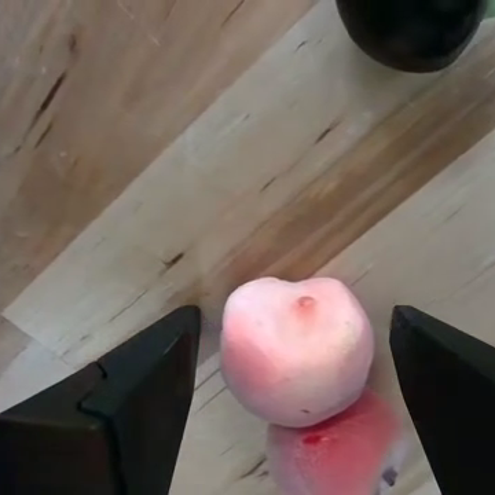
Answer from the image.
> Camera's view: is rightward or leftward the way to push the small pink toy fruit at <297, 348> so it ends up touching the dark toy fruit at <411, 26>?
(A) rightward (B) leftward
A
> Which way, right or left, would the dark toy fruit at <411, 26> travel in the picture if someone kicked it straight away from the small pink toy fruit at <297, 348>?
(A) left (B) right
B
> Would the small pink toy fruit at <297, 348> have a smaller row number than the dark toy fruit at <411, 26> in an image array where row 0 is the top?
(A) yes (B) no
B
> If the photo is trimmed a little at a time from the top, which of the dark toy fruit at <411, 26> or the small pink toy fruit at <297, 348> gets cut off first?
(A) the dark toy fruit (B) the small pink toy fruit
A
